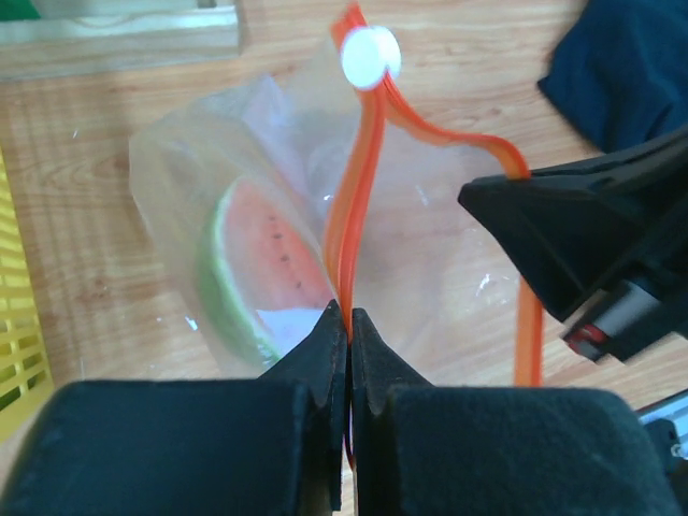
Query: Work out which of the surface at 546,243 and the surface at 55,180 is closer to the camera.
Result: the surface at 546,243
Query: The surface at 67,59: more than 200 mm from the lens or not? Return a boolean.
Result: true
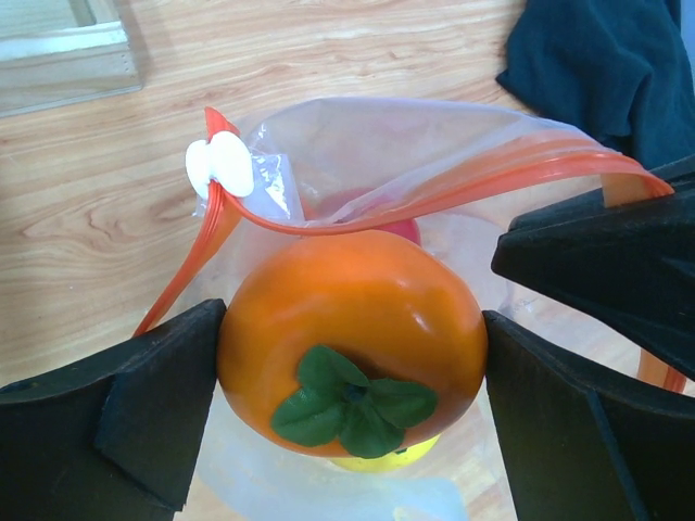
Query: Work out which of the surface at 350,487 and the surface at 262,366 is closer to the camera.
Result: the surface at 262,366
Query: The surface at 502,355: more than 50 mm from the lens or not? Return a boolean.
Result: true
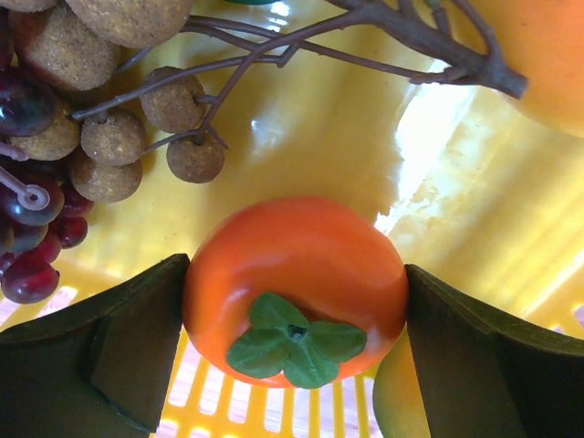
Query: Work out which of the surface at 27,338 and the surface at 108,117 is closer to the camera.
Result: the surface at 27,338
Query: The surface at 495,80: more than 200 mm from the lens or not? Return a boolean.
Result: false
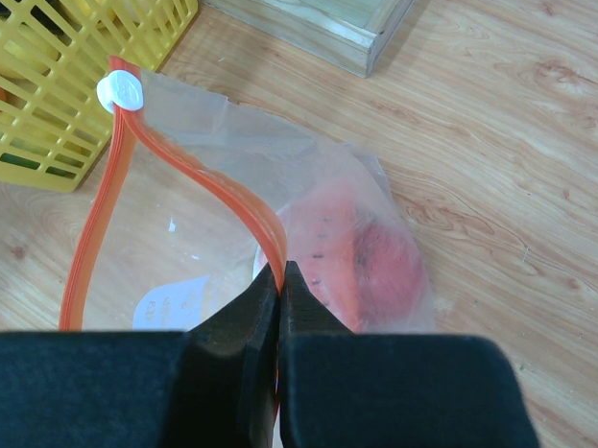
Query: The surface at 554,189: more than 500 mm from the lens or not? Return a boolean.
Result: false
